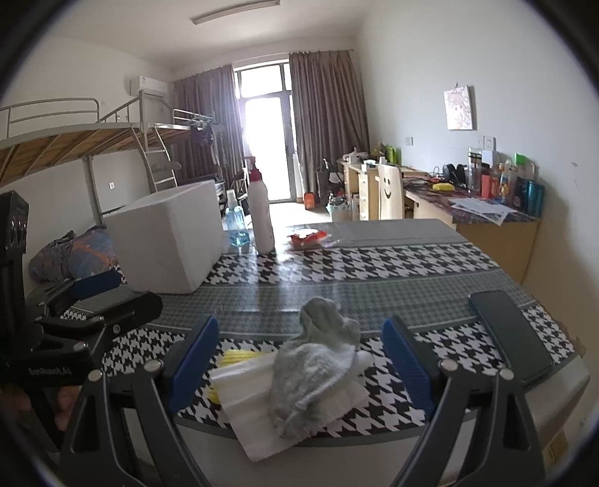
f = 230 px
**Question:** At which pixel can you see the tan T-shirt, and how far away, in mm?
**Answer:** not found

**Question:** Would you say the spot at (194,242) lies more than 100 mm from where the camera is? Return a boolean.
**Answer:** true

